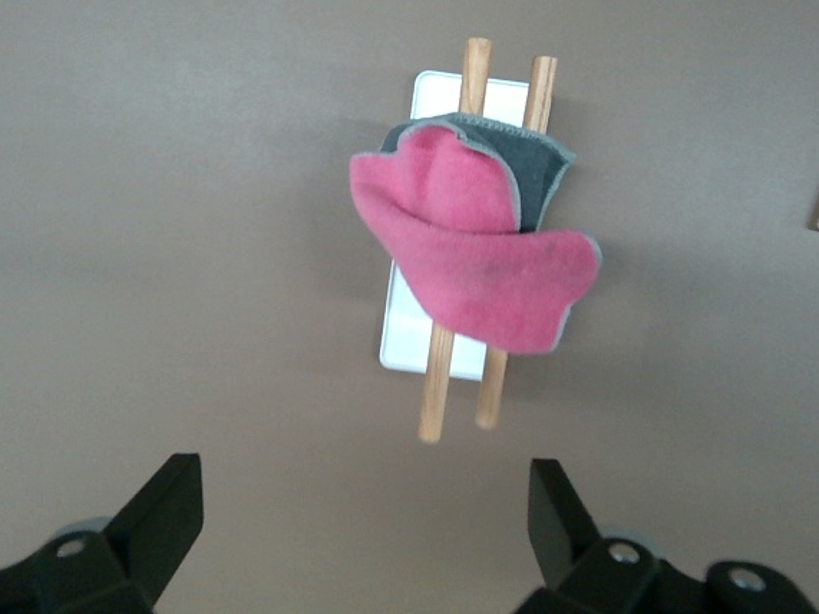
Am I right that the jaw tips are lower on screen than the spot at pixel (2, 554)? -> no
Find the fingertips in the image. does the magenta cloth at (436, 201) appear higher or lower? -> higher
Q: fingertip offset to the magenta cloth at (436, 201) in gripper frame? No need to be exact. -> 0.03 metres to the right, 0.09 metres up, 0.17 metres forward
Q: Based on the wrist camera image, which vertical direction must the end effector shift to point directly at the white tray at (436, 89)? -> up
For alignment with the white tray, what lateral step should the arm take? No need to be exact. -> 0.04 metres to the right
